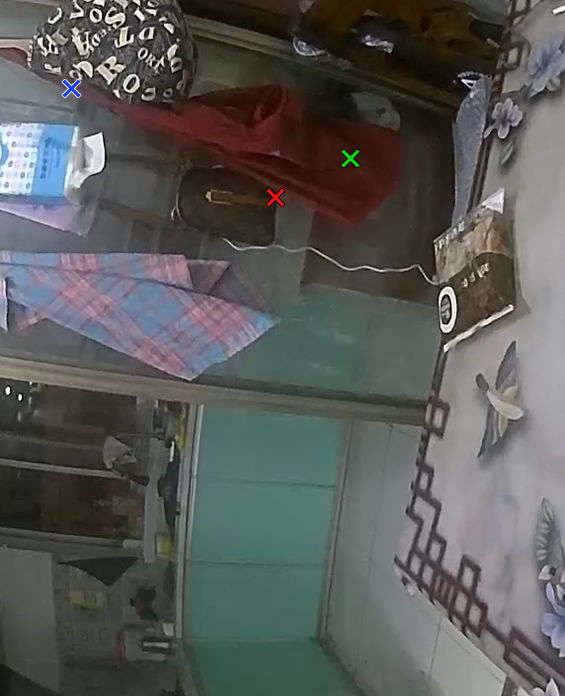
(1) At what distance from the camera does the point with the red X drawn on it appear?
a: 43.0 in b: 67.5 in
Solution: a
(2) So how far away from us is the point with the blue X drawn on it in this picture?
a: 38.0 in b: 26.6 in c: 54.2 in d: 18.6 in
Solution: a
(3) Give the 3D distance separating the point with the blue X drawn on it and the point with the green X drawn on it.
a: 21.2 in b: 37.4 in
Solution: a
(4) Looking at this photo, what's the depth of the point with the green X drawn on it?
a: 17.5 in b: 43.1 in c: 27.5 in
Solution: b
